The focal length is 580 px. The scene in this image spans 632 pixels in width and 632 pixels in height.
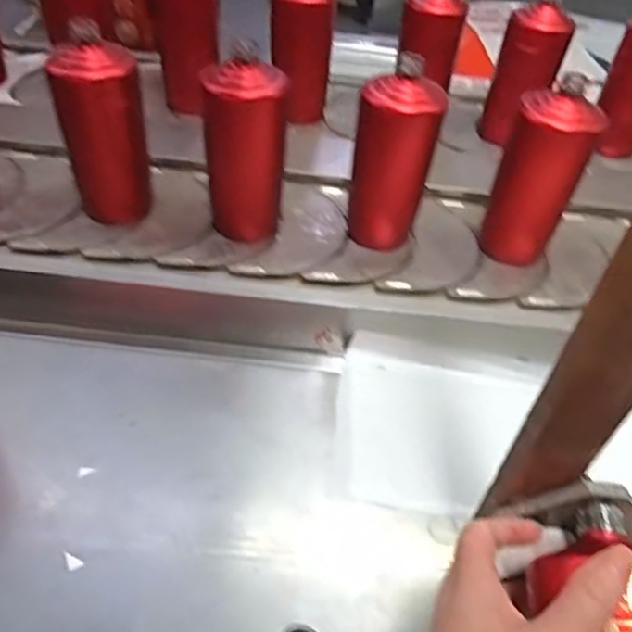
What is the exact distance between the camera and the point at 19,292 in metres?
0.570

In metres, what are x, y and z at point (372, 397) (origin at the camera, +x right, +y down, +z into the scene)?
(0.053, 0.075, 0.538)

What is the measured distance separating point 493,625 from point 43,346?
450 millimetres

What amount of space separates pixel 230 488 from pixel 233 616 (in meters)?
0.098

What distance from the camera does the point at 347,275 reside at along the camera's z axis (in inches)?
23.85

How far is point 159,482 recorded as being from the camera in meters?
0.460

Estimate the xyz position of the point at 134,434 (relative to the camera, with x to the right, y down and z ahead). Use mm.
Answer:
(-153, 100, 493)

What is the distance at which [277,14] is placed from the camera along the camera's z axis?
2.433 ft

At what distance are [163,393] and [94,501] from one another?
4.53 inches

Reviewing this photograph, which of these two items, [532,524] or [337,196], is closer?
[532,524]

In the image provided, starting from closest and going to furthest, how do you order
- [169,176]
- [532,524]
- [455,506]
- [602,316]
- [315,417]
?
[602,316]
[532,524]
[455,506]
[315,417]
[169,176]

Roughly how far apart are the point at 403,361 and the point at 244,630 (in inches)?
11.28

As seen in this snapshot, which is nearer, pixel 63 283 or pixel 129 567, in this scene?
pixel 129 567

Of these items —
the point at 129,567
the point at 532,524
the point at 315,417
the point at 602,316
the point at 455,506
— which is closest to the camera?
the point at 602,316

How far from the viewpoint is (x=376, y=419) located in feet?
1.701

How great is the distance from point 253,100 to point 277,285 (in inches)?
6.93

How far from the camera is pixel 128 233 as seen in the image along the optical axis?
621 mm

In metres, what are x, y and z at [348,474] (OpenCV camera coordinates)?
(0.027, 0.129, 0.475)

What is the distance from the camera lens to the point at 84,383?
0.523 meters

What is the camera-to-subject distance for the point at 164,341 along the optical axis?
56.9cm

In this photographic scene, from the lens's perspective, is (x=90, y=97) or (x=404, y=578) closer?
(x=404, y=578)

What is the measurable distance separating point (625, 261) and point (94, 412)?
16.84 inches

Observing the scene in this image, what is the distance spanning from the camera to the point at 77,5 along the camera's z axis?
0.779 m
